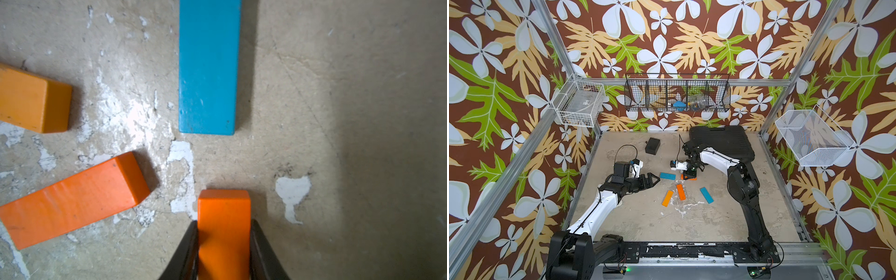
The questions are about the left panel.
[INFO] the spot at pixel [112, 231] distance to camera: 0.110 meters
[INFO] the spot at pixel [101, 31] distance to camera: 0.092 meters
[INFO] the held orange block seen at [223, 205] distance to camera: 0.084 meters
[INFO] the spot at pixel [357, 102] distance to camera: 0.088 meters
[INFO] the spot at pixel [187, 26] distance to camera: 0.074 meters
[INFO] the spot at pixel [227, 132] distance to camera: 0.080 meters
